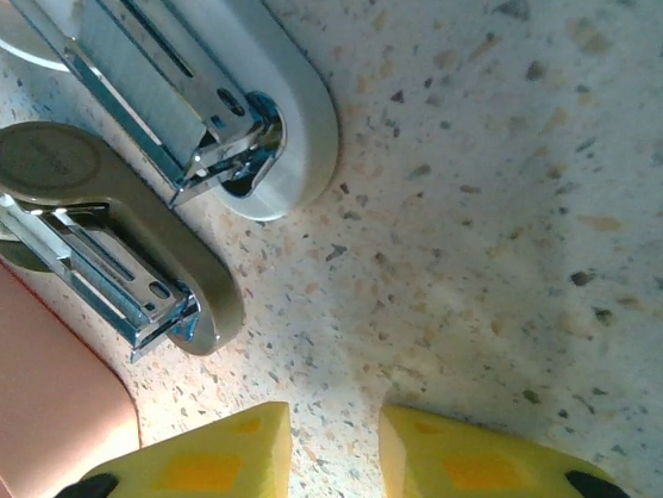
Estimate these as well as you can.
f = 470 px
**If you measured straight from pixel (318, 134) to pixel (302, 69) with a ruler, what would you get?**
0.4 in

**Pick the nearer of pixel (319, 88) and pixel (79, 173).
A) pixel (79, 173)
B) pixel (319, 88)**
B

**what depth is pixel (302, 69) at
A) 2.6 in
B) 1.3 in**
A

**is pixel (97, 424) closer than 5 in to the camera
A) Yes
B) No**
B

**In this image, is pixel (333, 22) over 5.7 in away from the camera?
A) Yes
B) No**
B

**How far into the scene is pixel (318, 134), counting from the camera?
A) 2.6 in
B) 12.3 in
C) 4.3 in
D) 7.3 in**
A

